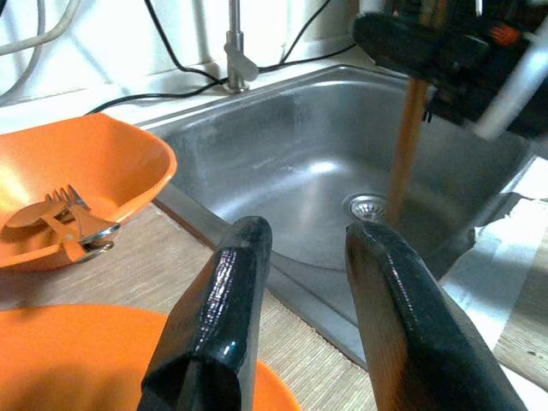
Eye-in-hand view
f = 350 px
**What is the distance between the camera and point (215, 204)?**
about 550 millimeters

**Which is nearer to us in this shot, point (324, 114) or point (193, 317)?**
point (193, 317)

**For point (356, 396) and point (181, 229), which is farther from the camera?**
point (181, 229)

